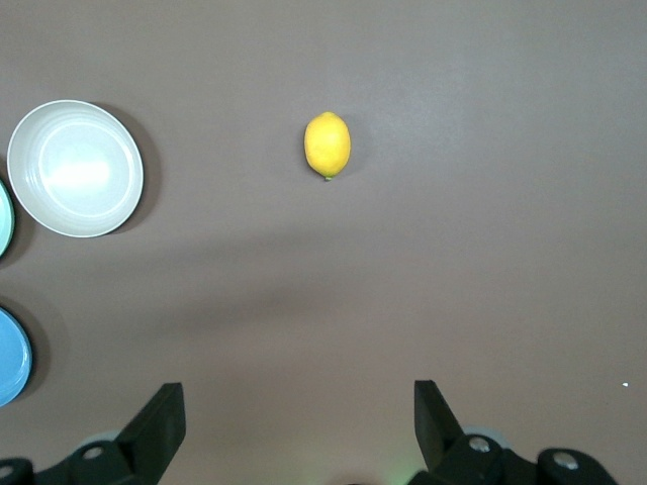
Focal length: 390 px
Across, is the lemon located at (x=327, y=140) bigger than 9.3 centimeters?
No.
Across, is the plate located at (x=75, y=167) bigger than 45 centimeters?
No.
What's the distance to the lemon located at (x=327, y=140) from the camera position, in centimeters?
Approximately 52.5 centimeters.
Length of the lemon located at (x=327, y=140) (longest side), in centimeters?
9.2 centimeters end to end.
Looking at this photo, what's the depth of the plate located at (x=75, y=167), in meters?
Its depth is about 0.582 meters.
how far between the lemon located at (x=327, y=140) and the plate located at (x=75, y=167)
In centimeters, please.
38.3 centimeters or so.
